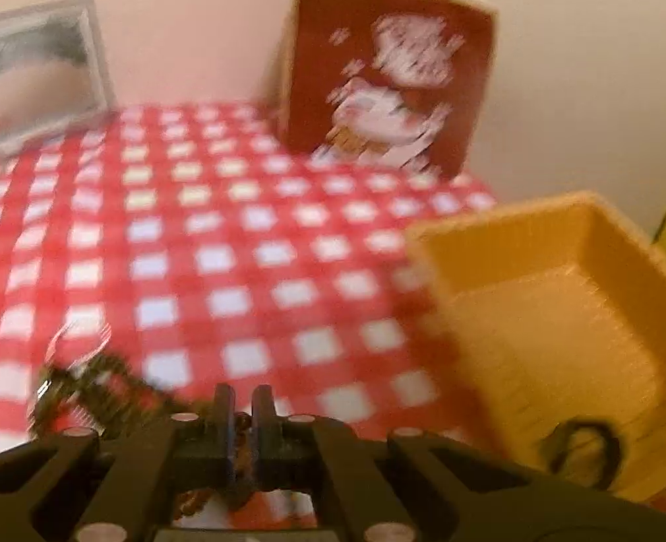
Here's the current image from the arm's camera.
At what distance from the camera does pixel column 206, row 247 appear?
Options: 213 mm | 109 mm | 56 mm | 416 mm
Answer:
416 mm
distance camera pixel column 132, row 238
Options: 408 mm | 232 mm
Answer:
408 mm
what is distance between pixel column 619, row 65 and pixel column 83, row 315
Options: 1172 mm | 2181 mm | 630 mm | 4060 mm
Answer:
1172 mm
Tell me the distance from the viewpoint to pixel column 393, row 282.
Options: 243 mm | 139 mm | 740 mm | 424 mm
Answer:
424 mm
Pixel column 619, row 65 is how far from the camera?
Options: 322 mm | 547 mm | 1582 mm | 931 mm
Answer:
931 mm
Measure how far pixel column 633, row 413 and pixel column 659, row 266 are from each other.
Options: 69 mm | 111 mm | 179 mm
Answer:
111 mm
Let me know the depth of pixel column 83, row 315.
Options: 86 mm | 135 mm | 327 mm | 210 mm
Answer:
327 mm
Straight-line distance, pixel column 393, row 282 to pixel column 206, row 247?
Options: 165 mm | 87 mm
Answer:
165 mm
